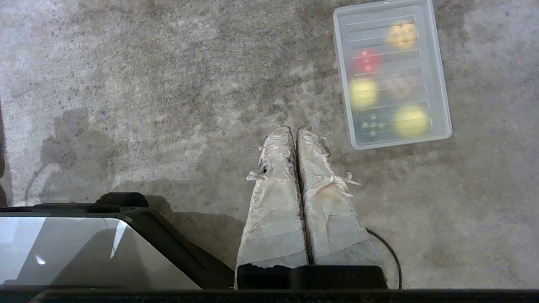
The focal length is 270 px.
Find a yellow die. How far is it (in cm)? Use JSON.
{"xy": [401, 35], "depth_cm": 52.7}
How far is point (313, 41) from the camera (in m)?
0.59
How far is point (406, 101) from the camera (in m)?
0.53
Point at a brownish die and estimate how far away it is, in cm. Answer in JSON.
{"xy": [400, 86], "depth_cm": 52.9}
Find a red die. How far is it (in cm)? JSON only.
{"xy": [366, 61], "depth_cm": 53.2}
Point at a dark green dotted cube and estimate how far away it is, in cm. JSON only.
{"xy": [372, 125], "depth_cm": 53.1}
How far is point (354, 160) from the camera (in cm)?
58.8
